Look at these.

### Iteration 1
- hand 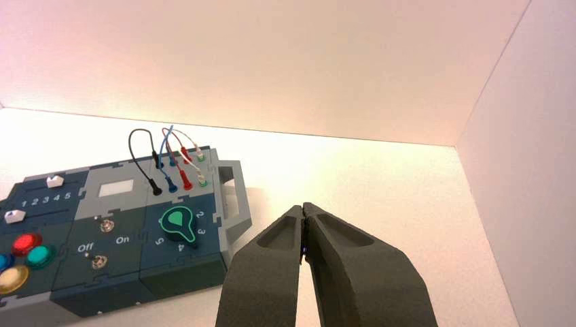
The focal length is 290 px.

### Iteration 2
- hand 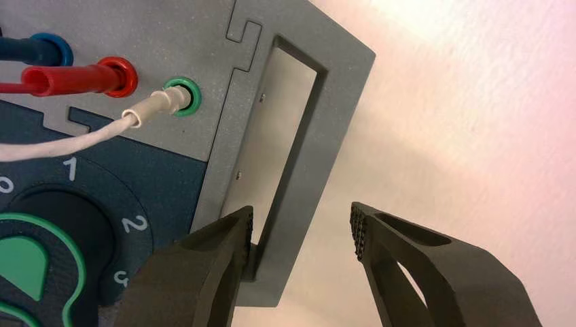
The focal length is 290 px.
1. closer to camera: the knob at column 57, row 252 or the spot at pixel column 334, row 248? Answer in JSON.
{"answer": "knob at column 57, row 252"}
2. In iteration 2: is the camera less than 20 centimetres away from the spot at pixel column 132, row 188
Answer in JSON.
{"answer": true}
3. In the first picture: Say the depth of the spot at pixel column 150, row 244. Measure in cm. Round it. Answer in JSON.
{"answer_cm": 37}
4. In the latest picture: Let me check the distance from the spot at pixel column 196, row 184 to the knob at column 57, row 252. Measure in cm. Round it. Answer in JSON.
{"answer_cm": 5}
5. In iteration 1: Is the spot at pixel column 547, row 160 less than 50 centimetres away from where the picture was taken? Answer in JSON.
{"answer": true}
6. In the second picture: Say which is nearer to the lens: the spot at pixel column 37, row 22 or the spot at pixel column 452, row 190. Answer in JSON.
{"answer": "spot at pixel column 37, row 22"}
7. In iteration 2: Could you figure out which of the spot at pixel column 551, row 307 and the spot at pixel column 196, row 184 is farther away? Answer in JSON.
{"answer": "spot at pixel column 551, row 307"}
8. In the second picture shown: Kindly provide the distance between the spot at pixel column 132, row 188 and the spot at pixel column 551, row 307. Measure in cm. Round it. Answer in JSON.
{"answer_cm": 33}
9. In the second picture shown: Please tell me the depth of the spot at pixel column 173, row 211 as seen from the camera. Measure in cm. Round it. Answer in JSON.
{"answer_cm": 11}
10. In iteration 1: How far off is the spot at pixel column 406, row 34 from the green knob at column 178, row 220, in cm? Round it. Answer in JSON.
{"answer_cm": 45}
